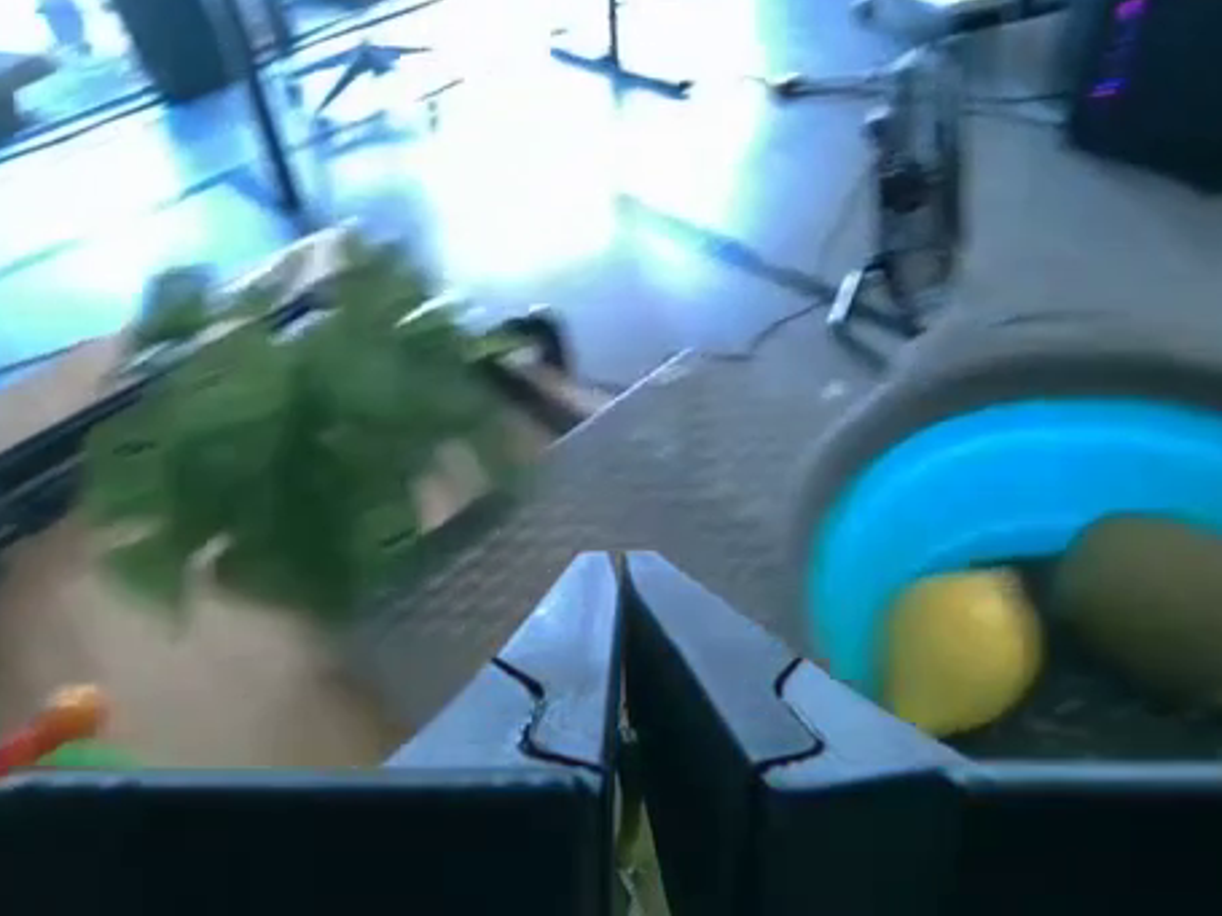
[request] To pick up the yellow lemon, how wide is it across in centimeters? A rough figure will do.
[reply] I'd put it at 5 centimeters.
[request] What is the distance between the yellow lemon near x=960, y=646 and the brown kiwi near x=1188, y=608, measured point to point in centimeters? A rough figure will do.
[reply] Approximately 7 centimeters.
